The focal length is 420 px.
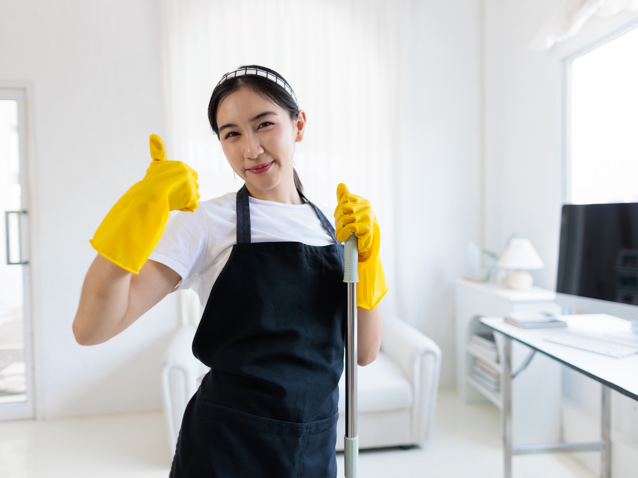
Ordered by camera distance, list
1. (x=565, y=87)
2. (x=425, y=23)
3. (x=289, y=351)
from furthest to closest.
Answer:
(x=425, y=23), (x=565, y=87), (x=289, y=351)

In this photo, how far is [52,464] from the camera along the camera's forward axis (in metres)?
2.21

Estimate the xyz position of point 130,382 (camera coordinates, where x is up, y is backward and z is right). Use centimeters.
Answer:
(-96, -280, -126)

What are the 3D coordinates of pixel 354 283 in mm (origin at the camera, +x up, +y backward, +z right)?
(-93, -885, 74)

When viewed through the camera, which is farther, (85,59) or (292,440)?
(85,59)

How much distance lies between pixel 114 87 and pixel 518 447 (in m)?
3.05

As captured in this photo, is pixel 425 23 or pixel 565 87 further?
pixel 425 23

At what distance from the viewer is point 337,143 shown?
2862mm

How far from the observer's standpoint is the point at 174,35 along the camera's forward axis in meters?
2.71

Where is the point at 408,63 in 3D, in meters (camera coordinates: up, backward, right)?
(1.19, -2.89, 0.61)

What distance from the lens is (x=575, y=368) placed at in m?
1.35

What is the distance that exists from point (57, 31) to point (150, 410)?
2.53m

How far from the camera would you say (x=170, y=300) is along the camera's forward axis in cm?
284

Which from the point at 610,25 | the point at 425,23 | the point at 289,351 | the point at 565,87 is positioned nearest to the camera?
the point at 289,351

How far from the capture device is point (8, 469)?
2.15 metres

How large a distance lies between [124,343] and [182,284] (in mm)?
2241

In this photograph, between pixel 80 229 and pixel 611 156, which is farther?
pixel 80 229

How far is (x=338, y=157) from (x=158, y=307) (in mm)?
1566

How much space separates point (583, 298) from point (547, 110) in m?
1.29

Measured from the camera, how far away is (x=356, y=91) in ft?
9.38

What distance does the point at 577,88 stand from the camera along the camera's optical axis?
2.38 meters

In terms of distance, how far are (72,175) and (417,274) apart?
2.41 meters

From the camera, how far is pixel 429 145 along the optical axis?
9.95ft
